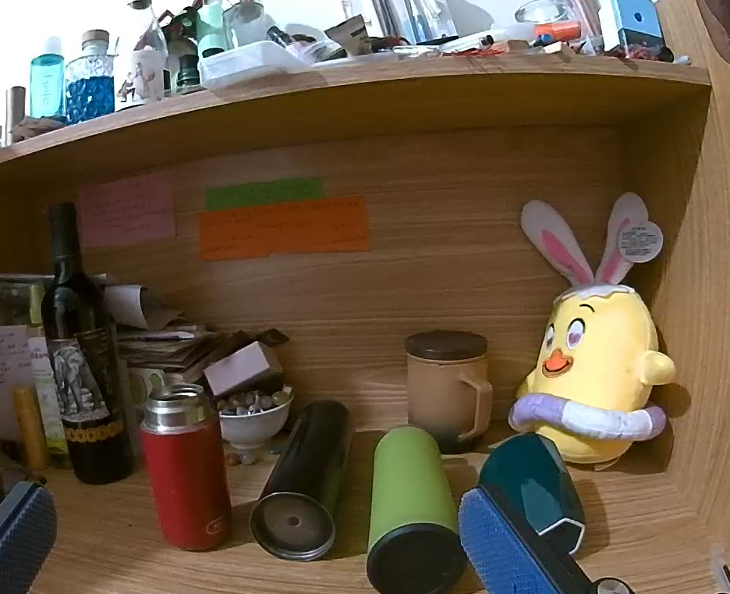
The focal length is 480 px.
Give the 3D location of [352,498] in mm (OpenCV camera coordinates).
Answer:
(-6, 183, 416)

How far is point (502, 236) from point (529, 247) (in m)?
0.035

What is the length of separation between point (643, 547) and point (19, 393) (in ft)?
2.102

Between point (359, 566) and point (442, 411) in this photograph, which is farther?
point (442, 411)

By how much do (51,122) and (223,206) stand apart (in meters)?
0.236

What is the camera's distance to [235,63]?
0.307m

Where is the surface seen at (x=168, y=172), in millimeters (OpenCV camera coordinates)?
(-243, -164, 563)

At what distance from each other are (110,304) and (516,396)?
0.478 metres

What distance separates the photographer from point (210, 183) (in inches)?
22.13

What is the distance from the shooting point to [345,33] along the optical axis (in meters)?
0.305

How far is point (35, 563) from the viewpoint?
0.074m

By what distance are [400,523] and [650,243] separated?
37.7 cm

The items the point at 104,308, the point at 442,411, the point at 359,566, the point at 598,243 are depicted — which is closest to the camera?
the point at 359,566

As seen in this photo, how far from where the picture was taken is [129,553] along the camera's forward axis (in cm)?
31.2

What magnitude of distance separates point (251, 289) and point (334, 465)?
0.902 feet

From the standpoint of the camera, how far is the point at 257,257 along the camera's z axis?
57.3 centimetres

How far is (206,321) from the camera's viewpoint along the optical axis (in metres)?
0.589

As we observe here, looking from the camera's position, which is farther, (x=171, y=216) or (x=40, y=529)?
(x=171, y=216)

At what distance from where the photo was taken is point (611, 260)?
0.472 m

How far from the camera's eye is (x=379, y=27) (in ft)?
1.571

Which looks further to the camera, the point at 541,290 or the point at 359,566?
the point at 541,290

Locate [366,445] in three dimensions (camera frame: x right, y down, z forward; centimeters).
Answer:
(0.5, 16.6, 52.6)

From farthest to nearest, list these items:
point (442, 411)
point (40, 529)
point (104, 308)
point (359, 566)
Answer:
point (442, 411) > point (104, 308) > point (359, 566) > point (40, 529)
